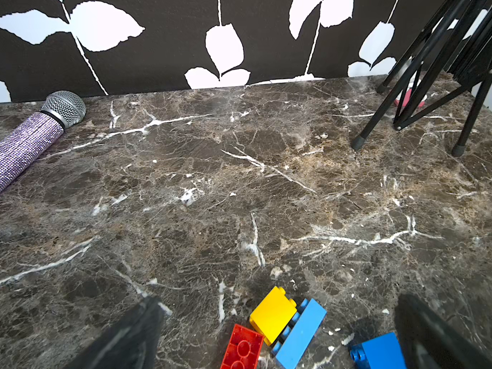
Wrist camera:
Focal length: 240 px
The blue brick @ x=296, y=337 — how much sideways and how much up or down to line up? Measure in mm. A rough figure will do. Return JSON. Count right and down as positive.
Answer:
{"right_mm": 21, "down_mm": 156}
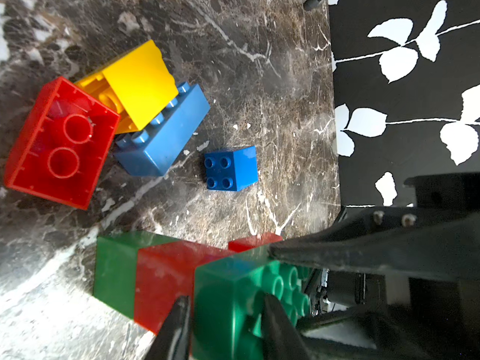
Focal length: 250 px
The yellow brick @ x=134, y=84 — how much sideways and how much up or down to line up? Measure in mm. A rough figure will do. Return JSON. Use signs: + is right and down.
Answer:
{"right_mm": -45, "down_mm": -64}
